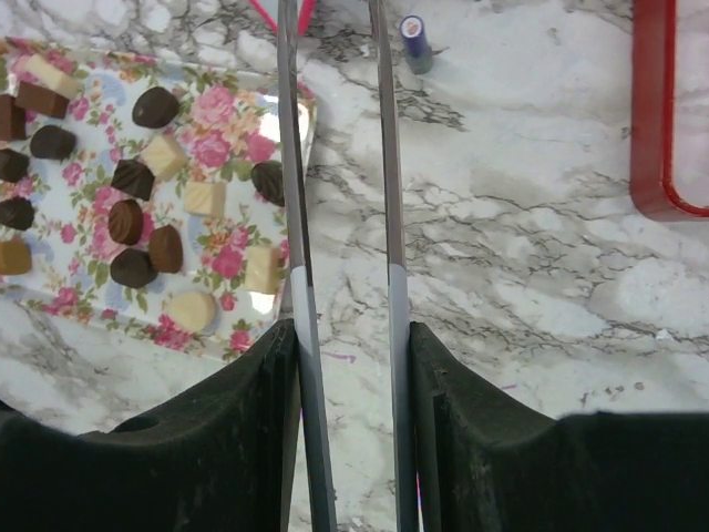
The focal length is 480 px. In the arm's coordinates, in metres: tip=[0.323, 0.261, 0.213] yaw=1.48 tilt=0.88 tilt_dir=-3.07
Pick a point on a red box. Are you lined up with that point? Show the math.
Red box: at (655, 196)
Spot straight below the gripper: (423, 293)
Error right in the picture ≈ 0.138 m
Error up in the picture ≈ 0.058 m
Picture right, in the arm's axes = (cos(yaw), sin(yaw)) = (cos(1.48), sin(1.48)) = (0.091, 0.996)
Picture up, in the arm's axes = (-sin(yaw), cos(yaw)) = (-0.996, 0.091)
Move = error right × picture right + error up × picture up = 0.138 × (0.091, 0.996) + 0.058 × (-0.996, 0.091) = (-0.045, 0.143) m
Goal = tip + move = (0.323, 0.261) + (-0.045, 0.143) = (0.278, 0.404) m
Distance to move = √((-0.045)² + 0.143²) = 0.150 m
Lined up (within 0.02 m)? 0.150 ≥ 0.02, so no
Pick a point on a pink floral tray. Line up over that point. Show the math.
Pink floral tray: at (224, 126)
Spot straight below the gripper: (423, 293)
Error right in the picture ≈ -0.149 m
Error up in the picture ≈ 0.127 m
Picture right, in the arm's axes = (cos(yaw), sin(yaw)) = (cos(1.48), sin(1.48)) = (0.091, 0.996)
Picture up, in the arm's axes = (-sin(yaw), cos(yaw)) = (-0.996, 0.091)
Move = error right × picture right + error up × picture up = -0.149 × (0.091, 0.996) + 0.127 × (-0.996, 0.091) = (-0.140, -0.137) m
Goal = tip + move = (0.323, 0.261) + (-0.140, -0.137) = (0.183, 0.124) m
Distance to move = √((-0.140)² + (-0.137)²) = 0.196 m
Lined up before the move (within 0.02 m)? 0.196 ≥ 0.02, so no
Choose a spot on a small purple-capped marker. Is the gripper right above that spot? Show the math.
Small purple-capped marker: at (417, 47)
Spot straight below the gripper: (423, 293)
Error right in the picture ≈ 0.003 m
Error up in the picture ≈ 0.155 m
Picture right, in the arm's axes = (cos(yaw), sin(yaw)) = (cos(1.48), sin(1.48)) = (0.091, 0.996)
Picture up, in the arm's axes = (-sin(yaw), cos(yaw)) = (-0.996, 0.091)
Move = error right × picture right + error up × picture up = 0.003 × (0.091, 0.996) + 0.155 × (-0.996, 0.091) = (-0.154, 0.017) m
Goal = tip + move = (0.323, 0.261) + (-0.154, 0.017) = (0.169, 0.278) m
Distance to move = √((-0.154)² + 0.017²) = 0.155 m
Lined up (within 0.02 m)? 0.155 ≥ 0.02, so no
